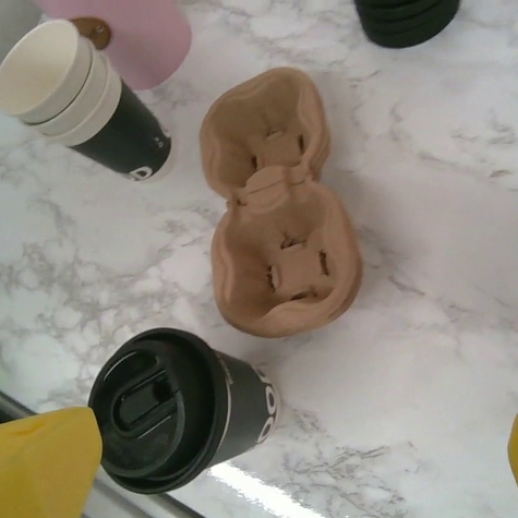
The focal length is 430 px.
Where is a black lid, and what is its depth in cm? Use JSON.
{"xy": [153, 395], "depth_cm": 22.5}
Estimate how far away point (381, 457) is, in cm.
28.9
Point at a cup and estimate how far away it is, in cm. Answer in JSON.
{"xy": [179, 408], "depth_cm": 21.2}
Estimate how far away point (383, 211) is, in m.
0.342
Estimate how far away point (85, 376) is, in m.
0.406
